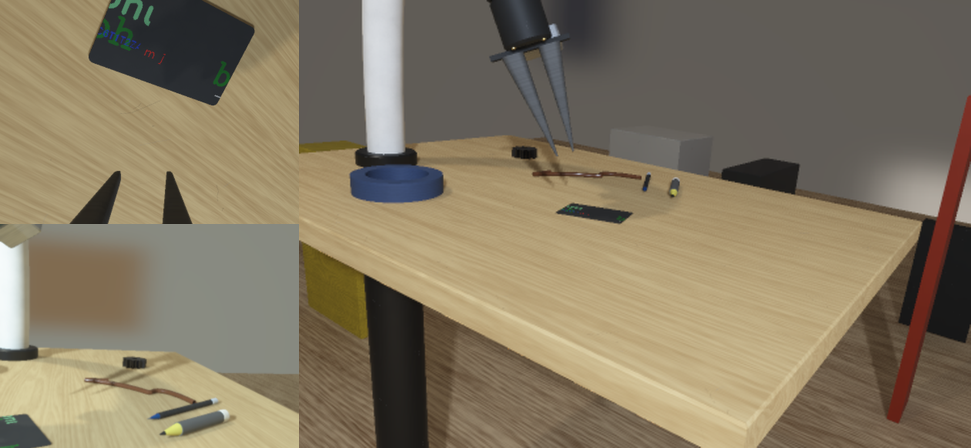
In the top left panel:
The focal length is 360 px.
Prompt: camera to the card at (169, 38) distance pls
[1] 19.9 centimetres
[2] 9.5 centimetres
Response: [1]

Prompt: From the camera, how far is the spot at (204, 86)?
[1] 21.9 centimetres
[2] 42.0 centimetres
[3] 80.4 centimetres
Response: [1]

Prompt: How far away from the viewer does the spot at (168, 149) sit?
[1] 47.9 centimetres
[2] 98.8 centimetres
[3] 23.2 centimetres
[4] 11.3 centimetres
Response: [3]

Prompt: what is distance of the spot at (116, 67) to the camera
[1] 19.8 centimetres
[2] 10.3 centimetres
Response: [1]

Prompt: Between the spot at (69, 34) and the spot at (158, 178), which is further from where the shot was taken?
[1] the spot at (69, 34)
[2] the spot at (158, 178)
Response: [2]

